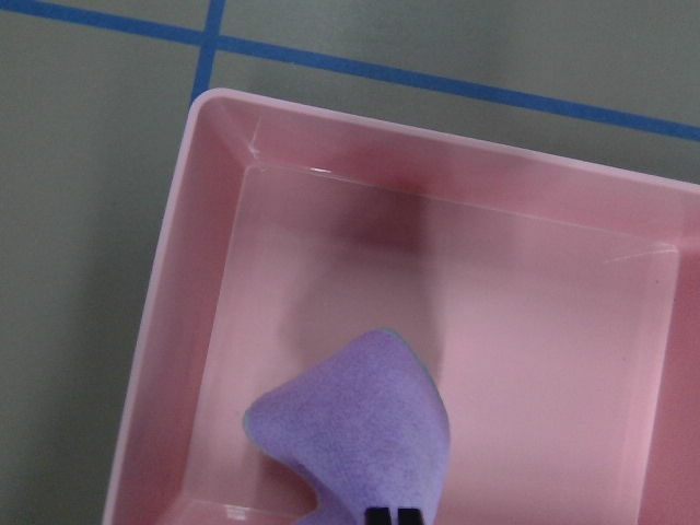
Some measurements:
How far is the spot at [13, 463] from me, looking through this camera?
Somewhere near 0.324 metres.

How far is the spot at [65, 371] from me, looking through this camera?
Somewhere near 0.328 metres.

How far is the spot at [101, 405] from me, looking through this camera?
Somewhere near 0.328 metres.

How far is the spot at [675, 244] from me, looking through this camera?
Somewhere near 0.342 metres.

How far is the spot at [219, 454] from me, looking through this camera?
Somewhere near 0.327 metres.

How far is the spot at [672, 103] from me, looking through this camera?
Somewhere near 0.351 metres.

